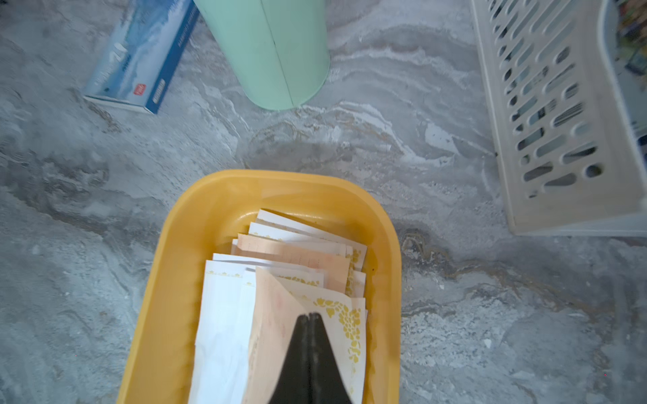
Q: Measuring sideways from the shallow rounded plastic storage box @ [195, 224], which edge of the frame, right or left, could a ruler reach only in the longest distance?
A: Right.
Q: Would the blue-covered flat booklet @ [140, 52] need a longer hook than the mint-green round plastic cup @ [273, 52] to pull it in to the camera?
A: Yes.
